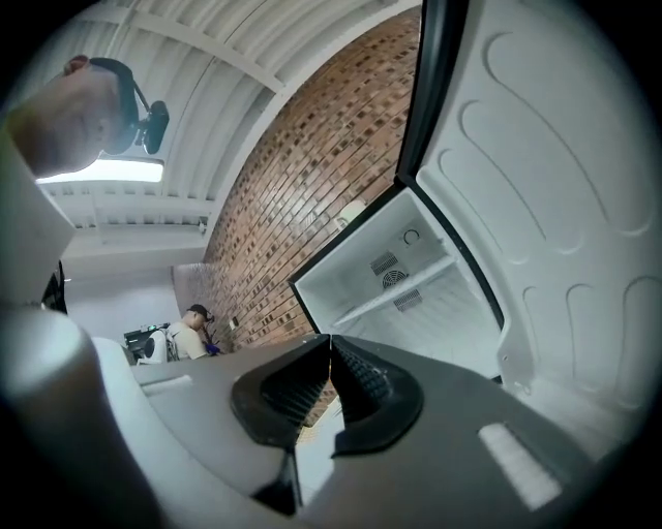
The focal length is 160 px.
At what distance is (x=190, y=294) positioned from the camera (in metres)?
2.357

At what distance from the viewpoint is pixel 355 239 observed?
0.341 metres

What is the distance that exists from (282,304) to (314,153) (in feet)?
3.064

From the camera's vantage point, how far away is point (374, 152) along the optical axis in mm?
597

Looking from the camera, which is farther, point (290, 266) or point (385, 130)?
point (290, 266)

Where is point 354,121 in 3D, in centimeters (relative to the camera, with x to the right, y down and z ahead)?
(11.0, -69.2, 62.1)

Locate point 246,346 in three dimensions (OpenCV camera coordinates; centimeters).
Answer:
(-87.7, 88.5, 137.5)

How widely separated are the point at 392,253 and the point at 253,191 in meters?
1.093

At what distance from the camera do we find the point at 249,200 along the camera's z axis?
3.573 feet

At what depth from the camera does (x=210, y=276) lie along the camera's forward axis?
5.589ft

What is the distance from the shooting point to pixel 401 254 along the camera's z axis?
18.12 inches

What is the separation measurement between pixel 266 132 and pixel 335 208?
0.931 meters

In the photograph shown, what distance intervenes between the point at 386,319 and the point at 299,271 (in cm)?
33.7

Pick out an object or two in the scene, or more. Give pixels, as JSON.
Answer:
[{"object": "shelf", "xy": [398, 284]}]

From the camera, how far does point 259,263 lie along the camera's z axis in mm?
1080

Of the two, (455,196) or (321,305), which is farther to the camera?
(321,305)

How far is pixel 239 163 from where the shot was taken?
1.162 m

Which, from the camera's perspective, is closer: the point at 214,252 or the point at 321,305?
the point at 321,305
